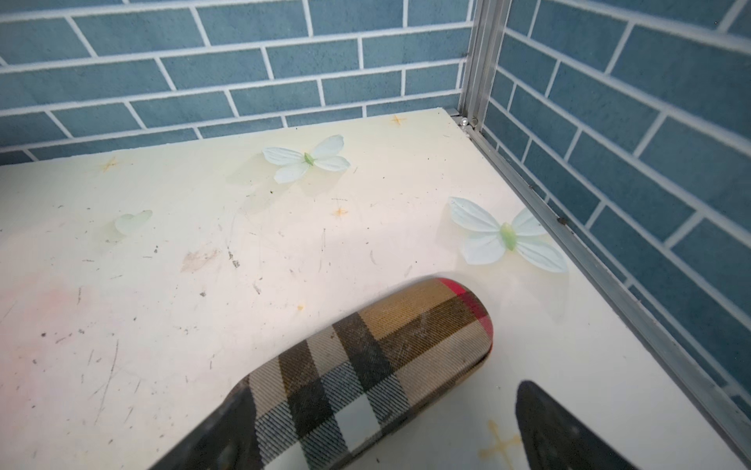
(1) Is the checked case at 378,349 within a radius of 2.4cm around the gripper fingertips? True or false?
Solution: false
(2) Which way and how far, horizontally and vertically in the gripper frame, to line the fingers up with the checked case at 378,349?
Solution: 0.1cm left / 2.5cm down
